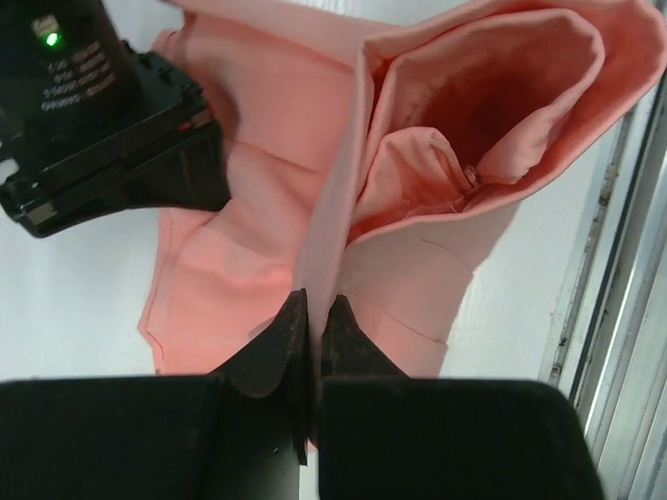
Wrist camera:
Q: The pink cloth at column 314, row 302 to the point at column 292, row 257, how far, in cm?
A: 14
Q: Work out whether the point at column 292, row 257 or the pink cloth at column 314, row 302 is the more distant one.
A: point at column 292, row 257
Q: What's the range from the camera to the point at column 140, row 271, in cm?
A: 30
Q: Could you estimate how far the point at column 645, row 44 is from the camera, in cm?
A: 15
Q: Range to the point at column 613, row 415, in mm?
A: 300
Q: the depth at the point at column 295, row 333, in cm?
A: 10
